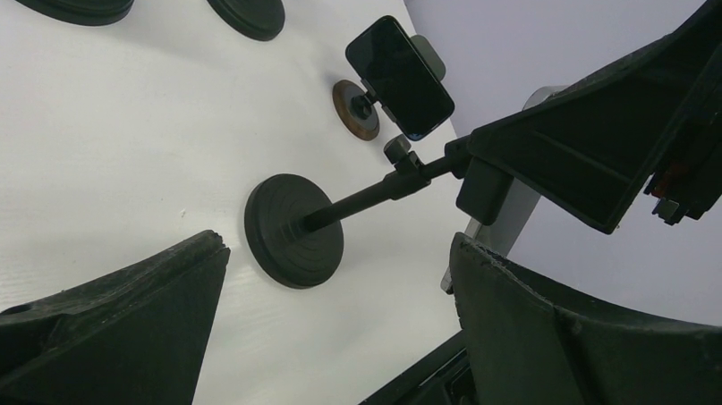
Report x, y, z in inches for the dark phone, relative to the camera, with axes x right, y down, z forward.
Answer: (1.7, -6.7, 18.6)
